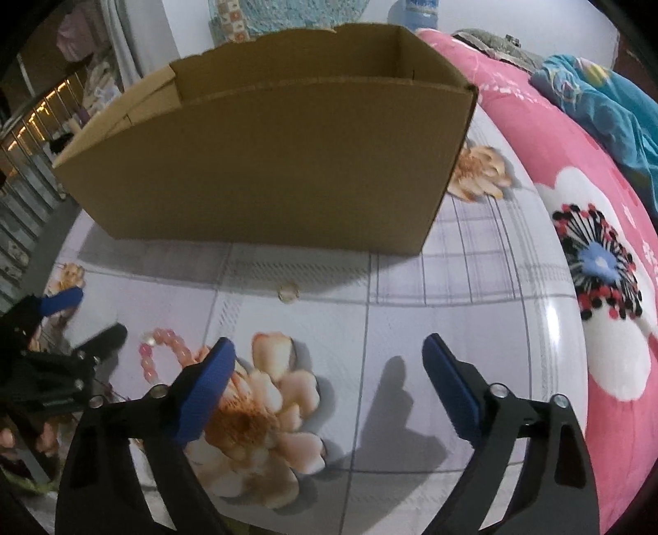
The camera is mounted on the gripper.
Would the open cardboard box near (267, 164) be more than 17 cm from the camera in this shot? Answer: No.
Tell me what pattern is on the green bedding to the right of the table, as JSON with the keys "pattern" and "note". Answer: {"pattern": "large white flower with a blue, black and red centre", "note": "The bedding with the pattern beside the table is mainly pink, not green."}
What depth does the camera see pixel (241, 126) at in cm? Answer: 8.0
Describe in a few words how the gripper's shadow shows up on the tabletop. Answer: Visible, soft-edged and grey
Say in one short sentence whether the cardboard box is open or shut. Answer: The cardboard box is open at the top.
